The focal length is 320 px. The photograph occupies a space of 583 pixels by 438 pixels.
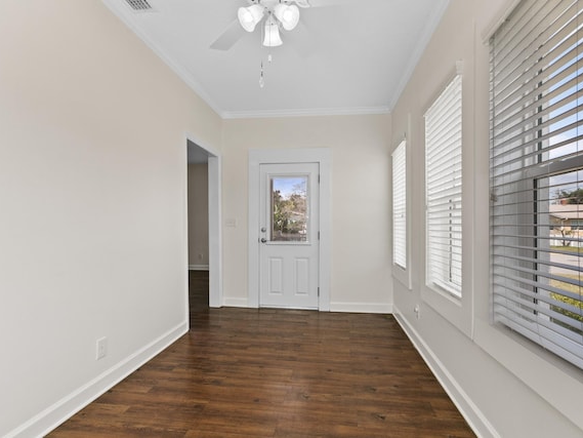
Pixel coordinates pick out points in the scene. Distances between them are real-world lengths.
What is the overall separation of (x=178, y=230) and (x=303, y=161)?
1808 mm

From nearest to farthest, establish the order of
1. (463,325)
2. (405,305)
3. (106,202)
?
1. (463,325)
2. (106,202)
3. (405,305)

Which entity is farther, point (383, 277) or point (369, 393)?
point (383, 277)

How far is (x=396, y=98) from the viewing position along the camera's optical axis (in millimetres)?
3641

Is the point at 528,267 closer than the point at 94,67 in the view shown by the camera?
Yes

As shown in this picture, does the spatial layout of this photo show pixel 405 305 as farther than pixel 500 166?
Yes

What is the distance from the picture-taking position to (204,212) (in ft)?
24.9

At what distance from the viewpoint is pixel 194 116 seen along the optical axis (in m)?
3.48

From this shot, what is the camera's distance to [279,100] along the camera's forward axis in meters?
3.82

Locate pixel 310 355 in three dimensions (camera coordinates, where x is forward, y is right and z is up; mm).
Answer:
(2750, 170, -1176)

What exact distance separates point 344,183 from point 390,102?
111 centimetres

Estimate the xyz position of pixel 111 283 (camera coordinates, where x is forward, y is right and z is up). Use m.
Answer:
(2.24, -1.24, -0.45)

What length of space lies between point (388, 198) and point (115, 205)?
9.93 ft

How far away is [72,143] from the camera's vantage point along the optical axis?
1915 mm

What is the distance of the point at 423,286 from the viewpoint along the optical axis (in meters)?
2.61

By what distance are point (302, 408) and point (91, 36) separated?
8.78 feet

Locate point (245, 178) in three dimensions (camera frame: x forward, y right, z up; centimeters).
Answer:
(429, -61, 53)

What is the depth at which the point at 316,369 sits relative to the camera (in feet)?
8.14

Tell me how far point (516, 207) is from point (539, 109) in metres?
0.43

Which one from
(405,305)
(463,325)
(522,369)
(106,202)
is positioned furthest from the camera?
(405,305)

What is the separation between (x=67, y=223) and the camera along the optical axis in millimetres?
1874

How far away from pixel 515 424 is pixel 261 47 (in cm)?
298

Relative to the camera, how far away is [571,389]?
103 cm
